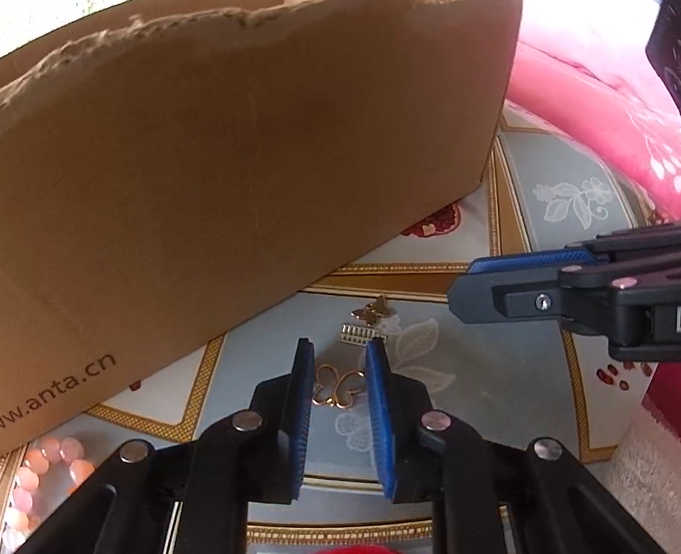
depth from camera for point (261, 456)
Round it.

Roughly 7 centimeters.

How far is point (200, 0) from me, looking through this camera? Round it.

Roughly 21 centimeters.

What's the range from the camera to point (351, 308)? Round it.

Roughly 15 centimeters.

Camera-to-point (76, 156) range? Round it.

Roughly 6 centimeters.

